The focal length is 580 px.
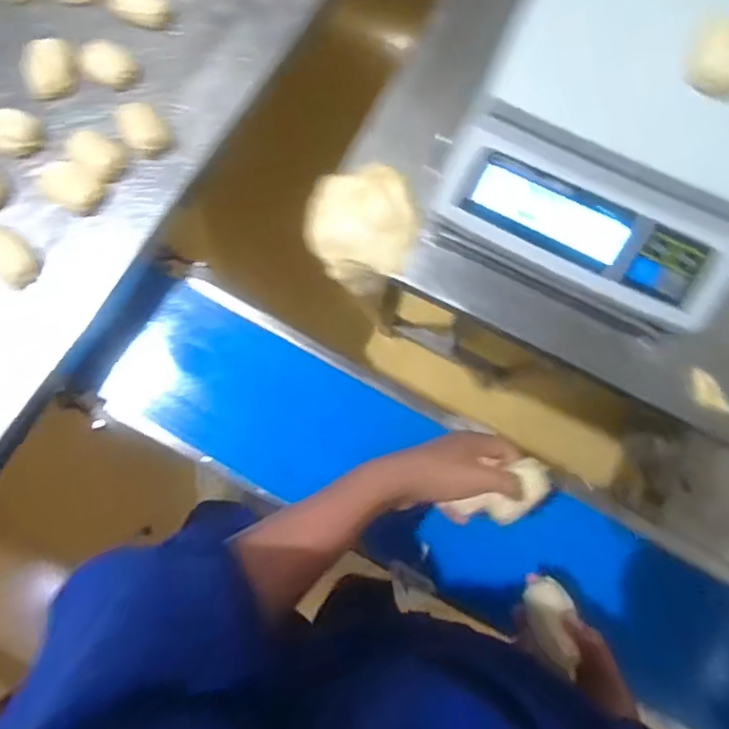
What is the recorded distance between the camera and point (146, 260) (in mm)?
629

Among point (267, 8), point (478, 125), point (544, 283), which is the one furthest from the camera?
point (267, 8)

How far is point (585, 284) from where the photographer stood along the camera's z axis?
482 mm

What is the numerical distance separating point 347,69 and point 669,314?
0.602m

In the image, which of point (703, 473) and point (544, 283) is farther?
point (703, 473)

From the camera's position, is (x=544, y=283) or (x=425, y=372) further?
(x=425, y=372)

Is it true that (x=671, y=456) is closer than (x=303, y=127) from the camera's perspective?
Yes

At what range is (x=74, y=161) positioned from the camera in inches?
22.48

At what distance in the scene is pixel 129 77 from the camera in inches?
23.34

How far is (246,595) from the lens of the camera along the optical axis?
40.1 centimetres

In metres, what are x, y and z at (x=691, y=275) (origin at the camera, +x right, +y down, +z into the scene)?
(0.261, -0.074, 0.455)

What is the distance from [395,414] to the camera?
0.693m

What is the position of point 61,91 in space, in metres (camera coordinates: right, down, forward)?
(-0.337, -0.306, 0.604)

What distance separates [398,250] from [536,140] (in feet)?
0.490

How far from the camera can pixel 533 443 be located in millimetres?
1423

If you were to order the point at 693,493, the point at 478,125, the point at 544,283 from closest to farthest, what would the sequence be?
the point at 478,125 < the point at 544,283 < the point at 693,493

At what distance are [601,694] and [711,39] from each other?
0.516m

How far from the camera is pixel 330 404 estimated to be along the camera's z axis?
2.308ft

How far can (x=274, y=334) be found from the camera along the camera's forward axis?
69.0 cm

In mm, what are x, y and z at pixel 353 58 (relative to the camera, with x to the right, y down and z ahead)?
(-17, -466, 808)

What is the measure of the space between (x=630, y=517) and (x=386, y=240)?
1.445ft

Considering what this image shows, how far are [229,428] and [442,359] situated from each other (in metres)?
0.807

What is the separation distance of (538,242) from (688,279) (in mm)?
120
